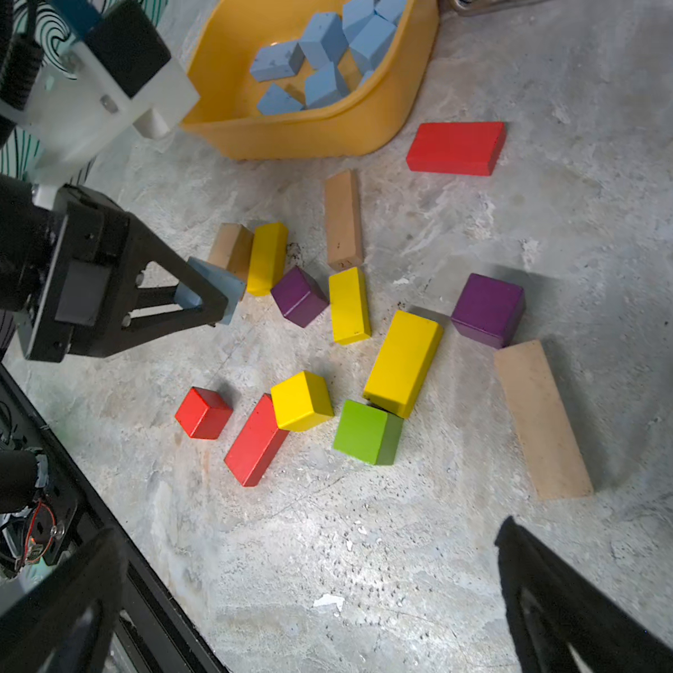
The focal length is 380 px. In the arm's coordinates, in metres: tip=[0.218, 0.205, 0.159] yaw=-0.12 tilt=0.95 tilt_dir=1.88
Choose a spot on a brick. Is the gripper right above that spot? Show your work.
Brick: at (552, 456)
Going straight down, the gripper lands at: (437, 515)
Gap right in the picture: about 0.062 m
Gap up in the picture: about 0.028 m
Picture right, in the arm's axes = (cos(yaw), sin(yaw)) = (cos(-0.12), sin(-0.12)) = (0.993, -0.120)
Picture up, in the arm's axes = (-sin(yaw), cos(yaw)) = (0.120, 0.993)
Move = gap right * picture right + gap up * picture up = 0.062 * (0.993, -0.120) + 0.028 * (0.120, 0.993) = (0.065, 0.020) m
Target = tip + move = (0.218, 0.205) + (0.065, 0.020) = (0.283, 0.225) m
Length of the move = sqrt(0.065^2 + 0.020^2) = 0.068 m
Lined up (within 0.02 m)? 0.068 >= 0.02, so no
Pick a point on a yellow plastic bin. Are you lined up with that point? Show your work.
Yellow plastic bin: at (346, 129)
Going straight down, the gripper lands at: (437, 515)
Gap right in the picture: about -0.027 m
Gap up in the picture: about 0.249 m
Picture right, in the arm's axes = (cos(yaw), sin(yaw)) = (cos(-0.12), sin(-0.12)) = (0.993, -0.120)
Picture up, in the arm's axes = (-sin(yaw), cos(yaw)) = (0.120, 0.993)
Move = gap right * picture right + gap up * picture up = -0.027 * (0.993, -0.120) + 0.249 * (0.120, 0.993) = (0.003, 0.250) m
Target = tip + move = (0.218, 0.205) + (0.003, 0.250) = (0.221, 0.455) m
Length of the move = sqrt(0.003^2 + 0.250^2) = 0.250 m
Lined up (within 0.02 m)? 0.250 >= 0.02, so no
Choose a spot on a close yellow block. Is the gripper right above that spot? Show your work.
Close yellow block: at (406, 356)
Going straight down, the gripper lands at: (437, 515)
Gap right in the picture: about -0.005 m
Gap up in the picture: about 0.087 m
Picture right, in the arm's axes = (cos(yaw), sin(yaw)) = (cos(-0.12), sin(-0.12)) = (0.993, -0.120)
Picture up, in the arm's axes = (-sin(yaw), cos(yaw)) = (0.120, 0.993)
Move = gap right * picture right + gap up * picture up = -0.005 * (0.993, -0.120) + 0.087 * (0.120, 0.993) = (0.005, 0.087) m
Target = tip + move = (0.218, 0.205) + (0.005, 0.087) = (0.223, 0.292) m
Length of the move = sqrt(0.005^2 + 0.087^2) = 0.087 m
Lined up (within 0.02 m)? 0.087 >= 0.02, so no
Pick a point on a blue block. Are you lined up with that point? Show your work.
Blue block: at (323, 43)
Going straight down, the gripper lands at: (437, 515)
Gap right in the picture: about -0.049 m
Gap up in the picture: about 0.368 m
Picture right, in the arm's axes = (cos(yaw), sin(yaw)) = (cos(-0.12), sin(-0.12)) = (0.993, -0.120)
Picture up, in the arm's axes = (-sin(yaw), cos(yaw)) = (0.120, 0.993)
Move = gap right * picture right + gap up * picture up = -0.049 * (0.993, -0.120) + 0.368 * (0.120, 0.993) = (-0.004, 0.371) m
Target = tip + move = (0.218, 0.205) + (-0.004, 0.371) = (0.214, 0.576) m
Length of the move = sqrt((-0.004)^2 + 0.371^2) = 0.371 m
Lined up (within 0.02 m)? 0.371 >= 0.02, so no
